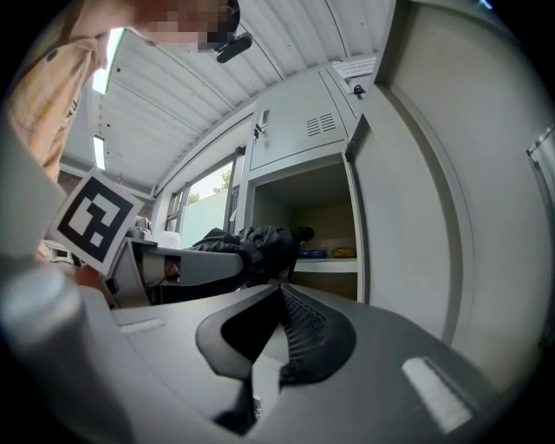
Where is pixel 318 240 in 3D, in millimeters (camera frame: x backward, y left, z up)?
(-586, -183, -91)

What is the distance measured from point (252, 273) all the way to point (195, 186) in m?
2.690

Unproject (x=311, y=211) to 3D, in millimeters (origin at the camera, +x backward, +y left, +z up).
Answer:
(-629, -160, 48)

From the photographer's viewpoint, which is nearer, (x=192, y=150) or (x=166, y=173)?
(x=192, y=150)

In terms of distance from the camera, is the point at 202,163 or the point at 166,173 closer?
the point at 202,163

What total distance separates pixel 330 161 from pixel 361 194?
9.8 centimetres

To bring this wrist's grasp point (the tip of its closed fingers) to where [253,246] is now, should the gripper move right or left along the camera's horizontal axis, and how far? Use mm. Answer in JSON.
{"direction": "left", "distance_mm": 29}

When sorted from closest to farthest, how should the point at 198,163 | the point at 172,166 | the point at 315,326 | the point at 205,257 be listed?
the point at 315,326 → the point at 205,257 → the point at 198,163 → the point at 172,166

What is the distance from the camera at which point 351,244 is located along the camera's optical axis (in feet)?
1.693

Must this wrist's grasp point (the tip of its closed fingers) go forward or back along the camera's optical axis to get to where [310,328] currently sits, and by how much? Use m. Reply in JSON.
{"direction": "back", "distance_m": 0.040}

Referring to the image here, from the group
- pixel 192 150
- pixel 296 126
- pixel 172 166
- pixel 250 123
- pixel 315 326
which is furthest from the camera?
pixel 172 166

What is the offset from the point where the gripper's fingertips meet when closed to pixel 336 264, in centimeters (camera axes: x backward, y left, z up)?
(-11.4, -11.2, -2.7)

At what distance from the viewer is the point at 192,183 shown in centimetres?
225.9

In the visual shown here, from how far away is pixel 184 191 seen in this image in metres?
2.342

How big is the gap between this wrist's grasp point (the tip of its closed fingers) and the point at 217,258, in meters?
0.061

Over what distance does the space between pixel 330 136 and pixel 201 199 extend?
213.5 centimetres

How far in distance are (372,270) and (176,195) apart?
12.131 feet

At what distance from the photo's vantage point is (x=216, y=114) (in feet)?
4.331

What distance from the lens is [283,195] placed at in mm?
442

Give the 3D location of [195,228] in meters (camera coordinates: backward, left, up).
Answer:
(-1.826, 1.290, -0.118)

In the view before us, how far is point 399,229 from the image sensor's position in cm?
10.1

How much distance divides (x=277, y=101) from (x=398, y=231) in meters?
0.511

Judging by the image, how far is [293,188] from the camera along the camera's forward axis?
38.7 centimetres

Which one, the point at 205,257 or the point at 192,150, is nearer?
the point at 205,257

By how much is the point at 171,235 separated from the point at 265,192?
4.371 feet

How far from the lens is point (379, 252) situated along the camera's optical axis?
0.143 meters

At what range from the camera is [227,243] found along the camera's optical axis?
16.0 centimetres
